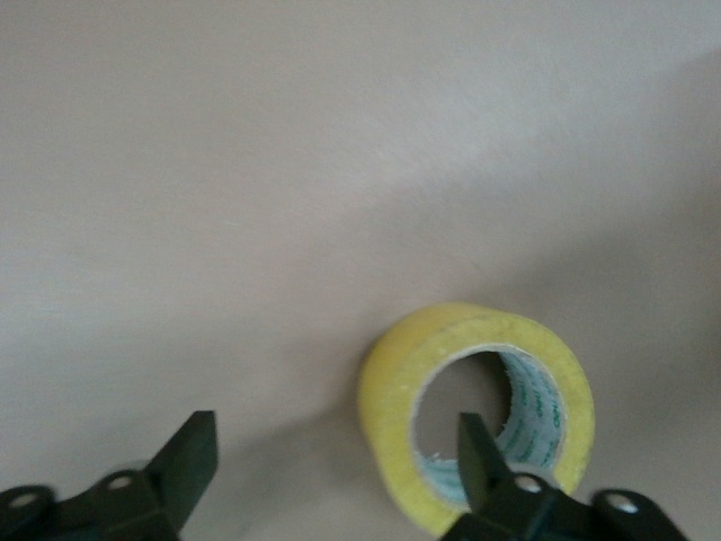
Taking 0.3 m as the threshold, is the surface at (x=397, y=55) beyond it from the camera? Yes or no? no
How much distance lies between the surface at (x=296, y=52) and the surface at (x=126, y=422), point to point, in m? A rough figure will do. 0.21 m
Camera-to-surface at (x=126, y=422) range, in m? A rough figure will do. 0.22 m
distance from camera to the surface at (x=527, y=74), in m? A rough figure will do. 0.25 m
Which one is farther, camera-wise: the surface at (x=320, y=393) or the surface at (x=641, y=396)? the surface at (x=641, y=396)
